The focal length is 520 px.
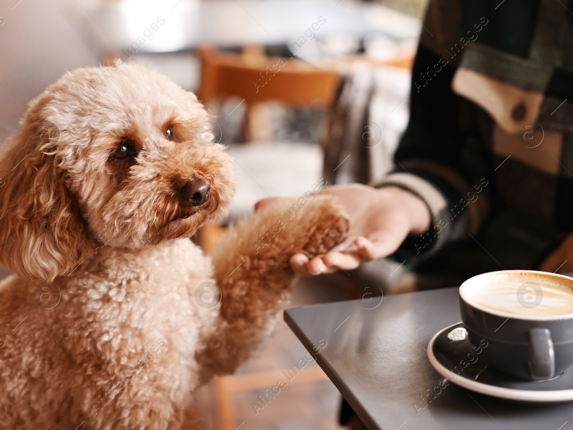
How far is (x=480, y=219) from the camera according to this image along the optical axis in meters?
1.21

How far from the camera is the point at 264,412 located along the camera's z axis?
1831mm

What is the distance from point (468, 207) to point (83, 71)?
83 cm

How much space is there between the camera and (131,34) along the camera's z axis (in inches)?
100

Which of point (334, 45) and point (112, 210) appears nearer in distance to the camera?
point (112, 210)

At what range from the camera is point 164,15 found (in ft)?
10.2

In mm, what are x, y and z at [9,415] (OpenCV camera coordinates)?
(-399, 289, 751)

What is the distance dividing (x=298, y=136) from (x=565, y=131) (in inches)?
127

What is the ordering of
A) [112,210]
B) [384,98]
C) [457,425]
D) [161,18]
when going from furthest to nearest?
[161,18] → [384,98] → [112,210] → [457,425]

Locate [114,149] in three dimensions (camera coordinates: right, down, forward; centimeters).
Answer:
(-25, -10, 76)

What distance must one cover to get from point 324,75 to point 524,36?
33.8 inches

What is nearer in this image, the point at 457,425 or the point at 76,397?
the point at 457,425

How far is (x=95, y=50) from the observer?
111 inches

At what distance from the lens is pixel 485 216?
1.23m

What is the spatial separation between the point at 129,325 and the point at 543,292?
54 centimetres

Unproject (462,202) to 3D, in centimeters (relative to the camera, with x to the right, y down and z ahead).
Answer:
(38, -3, 113)

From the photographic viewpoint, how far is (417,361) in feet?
1.74

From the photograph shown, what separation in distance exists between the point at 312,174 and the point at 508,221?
91 centimetres

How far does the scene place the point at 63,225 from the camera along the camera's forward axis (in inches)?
28.2

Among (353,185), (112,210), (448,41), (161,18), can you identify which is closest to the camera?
(112,210)

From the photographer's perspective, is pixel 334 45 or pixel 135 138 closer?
pixel 135 138

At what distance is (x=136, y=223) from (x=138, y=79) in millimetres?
214

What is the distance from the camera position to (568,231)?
1.14m
